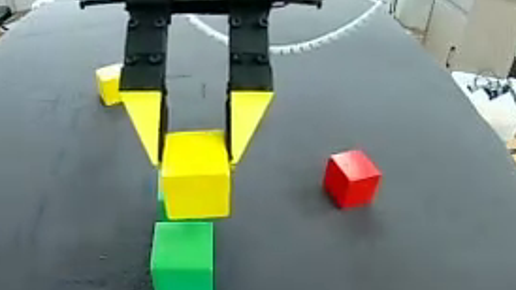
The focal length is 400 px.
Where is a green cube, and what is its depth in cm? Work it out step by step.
Location: (181, 247)
Edges: (151, 260), (211, 259)
Size in the image = √((211 − 151)² + (260 − 259)²) = 60 px
Physical size ≈ 3.0 cm
Distance from the camera = focal length × physical size ÷ size in the image = 400 × 3.0 ÷ 60 = 20.0 cm
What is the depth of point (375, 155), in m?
0.35
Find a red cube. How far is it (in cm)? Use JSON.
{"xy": [349, 181], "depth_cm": 28.0}
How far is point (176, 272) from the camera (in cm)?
19.3
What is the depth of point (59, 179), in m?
0.32
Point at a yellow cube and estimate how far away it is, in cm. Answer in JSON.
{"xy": [194, 172], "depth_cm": 17.8}
